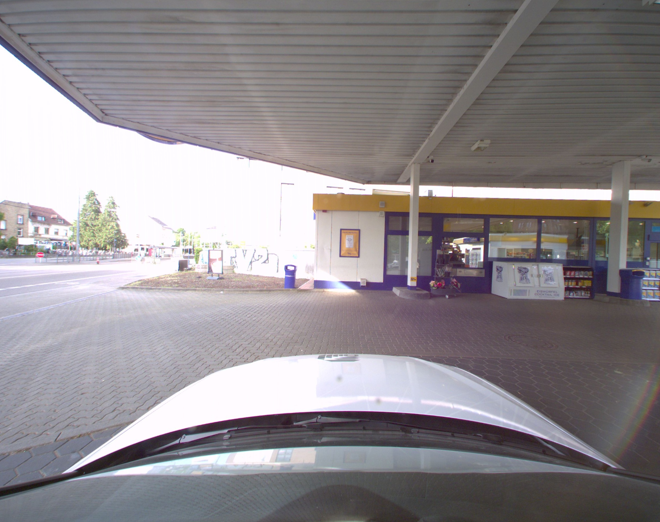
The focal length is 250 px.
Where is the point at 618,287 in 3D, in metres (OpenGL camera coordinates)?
(9.45, -0.86, -7.97)

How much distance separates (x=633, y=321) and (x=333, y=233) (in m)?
8.33

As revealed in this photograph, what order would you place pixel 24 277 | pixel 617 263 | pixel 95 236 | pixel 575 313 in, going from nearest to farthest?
pixel 575 313 → pixel 617 263 → pixel 24 277 → pixel 95 236

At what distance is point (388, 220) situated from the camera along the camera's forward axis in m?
9.27

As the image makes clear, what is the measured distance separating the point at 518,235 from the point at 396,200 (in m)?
9.49

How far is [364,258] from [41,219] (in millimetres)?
99745

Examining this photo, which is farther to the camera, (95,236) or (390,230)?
(95,236)

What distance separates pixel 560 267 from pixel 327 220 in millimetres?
8071

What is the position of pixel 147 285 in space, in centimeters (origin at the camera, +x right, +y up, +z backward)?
(-821, -110, -1141)

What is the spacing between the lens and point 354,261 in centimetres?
934

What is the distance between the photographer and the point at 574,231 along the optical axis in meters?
12.9

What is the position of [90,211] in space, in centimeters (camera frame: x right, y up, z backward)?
(-6071, 1232, -6432)

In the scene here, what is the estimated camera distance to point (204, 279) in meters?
12.9

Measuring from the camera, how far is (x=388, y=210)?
913cm

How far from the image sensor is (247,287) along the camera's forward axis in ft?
33.3

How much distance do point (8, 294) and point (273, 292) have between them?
10.7 meters

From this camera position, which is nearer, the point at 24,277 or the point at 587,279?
the point at 587,279

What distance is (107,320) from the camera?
620 centimetres

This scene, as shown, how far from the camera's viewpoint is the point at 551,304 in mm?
7328

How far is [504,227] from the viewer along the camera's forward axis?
12074 millimetres

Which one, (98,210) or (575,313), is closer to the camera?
(575,313)

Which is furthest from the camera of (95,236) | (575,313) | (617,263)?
(95,236)

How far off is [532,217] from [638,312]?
391 cm
